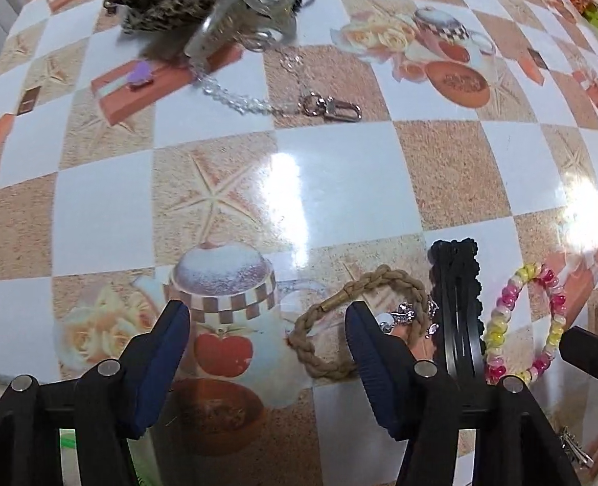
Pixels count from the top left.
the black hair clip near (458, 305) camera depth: 0.138 meters.
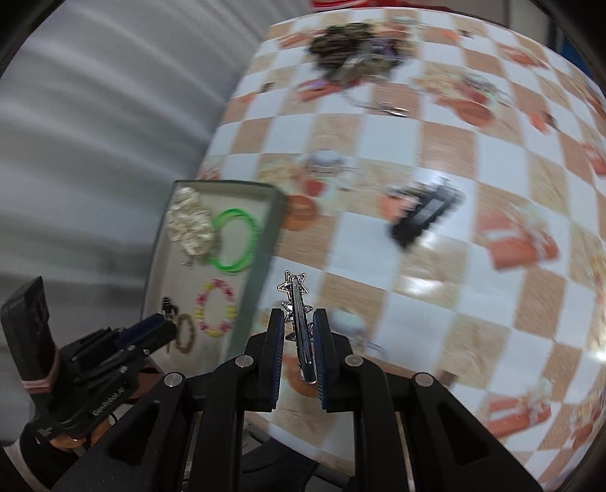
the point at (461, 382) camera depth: 0.151 meters.
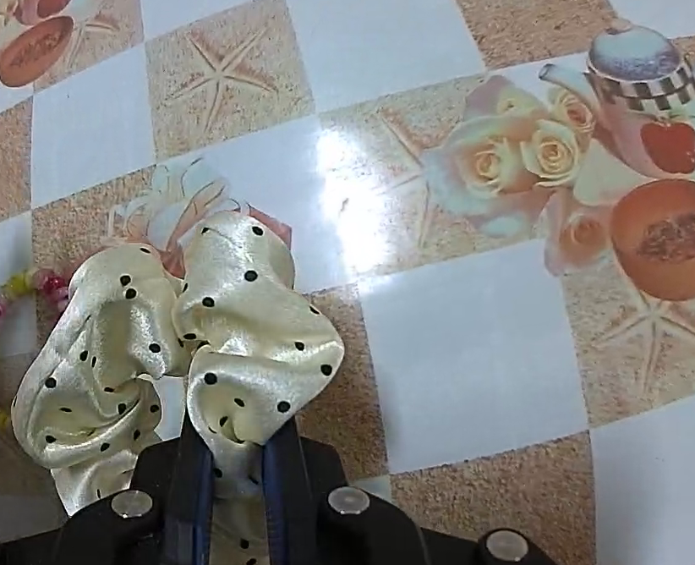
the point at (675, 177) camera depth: 0.159 meters.
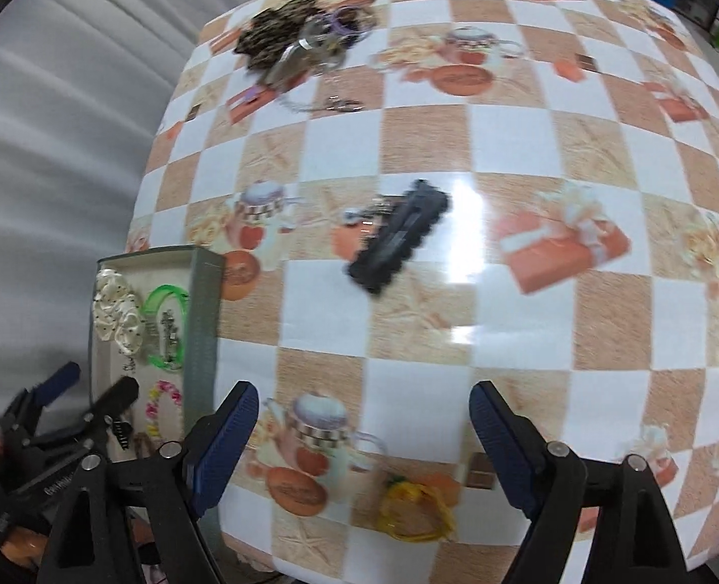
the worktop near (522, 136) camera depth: 0.182 meters.
